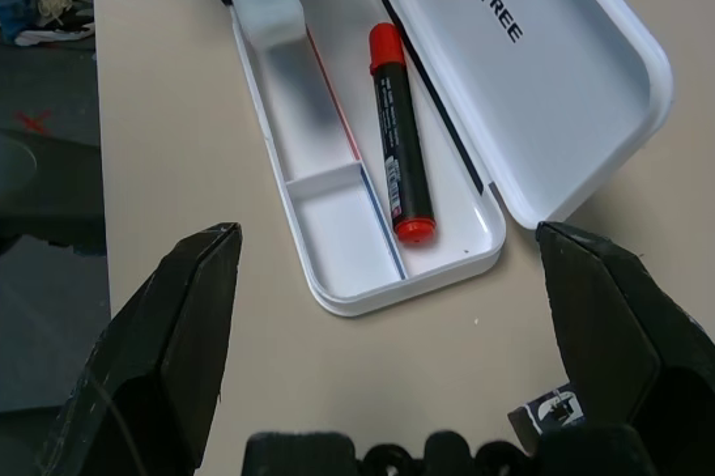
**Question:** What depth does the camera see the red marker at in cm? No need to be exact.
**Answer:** About 22cm

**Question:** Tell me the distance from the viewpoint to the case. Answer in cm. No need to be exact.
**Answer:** About 20cm

